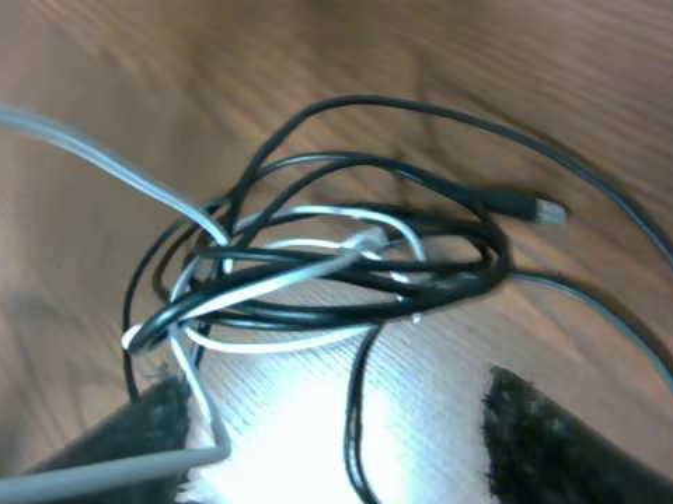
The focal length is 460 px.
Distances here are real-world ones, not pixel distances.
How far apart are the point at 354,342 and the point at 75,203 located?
254 mm

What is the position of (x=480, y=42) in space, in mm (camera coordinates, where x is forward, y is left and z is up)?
(253, -80, 117)

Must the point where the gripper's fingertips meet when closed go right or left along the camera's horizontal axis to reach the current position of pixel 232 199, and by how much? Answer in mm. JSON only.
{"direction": "left", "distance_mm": 66}

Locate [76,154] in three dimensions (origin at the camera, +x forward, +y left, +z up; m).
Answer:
(0.361, 0.210, 0.079)

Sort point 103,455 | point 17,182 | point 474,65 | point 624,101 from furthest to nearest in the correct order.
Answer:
point 17,182 → point 474,65 → point 624,101 → point 103,455

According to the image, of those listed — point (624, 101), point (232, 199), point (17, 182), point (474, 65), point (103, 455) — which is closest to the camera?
point (103, 455)

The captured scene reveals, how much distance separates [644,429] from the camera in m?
0.210

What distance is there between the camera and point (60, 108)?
37.2cm

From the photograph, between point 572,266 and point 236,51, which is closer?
point 572,266

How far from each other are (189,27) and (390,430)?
30.7 cm

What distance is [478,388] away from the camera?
0.237 metres

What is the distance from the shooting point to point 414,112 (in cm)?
26.3

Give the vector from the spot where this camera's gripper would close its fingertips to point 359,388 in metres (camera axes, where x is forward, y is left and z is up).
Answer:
(0.165, -0.015, -0.044)

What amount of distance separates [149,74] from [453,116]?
23.2 cm

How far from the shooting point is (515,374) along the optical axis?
232 mm

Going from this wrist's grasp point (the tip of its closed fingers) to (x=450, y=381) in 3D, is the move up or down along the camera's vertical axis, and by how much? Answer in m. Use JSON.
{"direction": "down", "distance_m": 0.035}

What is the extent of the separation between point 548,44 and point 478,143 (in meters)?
0.062

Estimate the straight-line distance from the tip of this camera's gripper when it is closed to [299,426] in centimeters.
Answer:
19.1

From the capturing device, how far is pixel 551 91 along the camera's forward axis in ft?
0.779

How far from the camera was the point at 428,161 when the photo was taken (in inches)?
10.14

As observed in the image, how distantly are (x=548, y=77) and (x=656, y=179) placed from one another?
2.90 inches

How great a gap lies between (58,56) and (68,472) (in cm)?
42.4

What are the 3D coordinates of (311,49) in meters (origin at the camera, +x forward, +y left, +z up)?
(0.291, 0.016, 0.130)

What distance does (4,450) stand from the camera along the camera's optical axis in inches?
14.22

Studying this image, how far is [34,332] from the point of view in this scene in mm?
360

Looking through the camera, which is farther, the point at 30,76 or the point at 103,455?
the point at 30,76

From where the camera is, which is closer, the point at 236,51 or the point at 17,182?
the point at 236,51
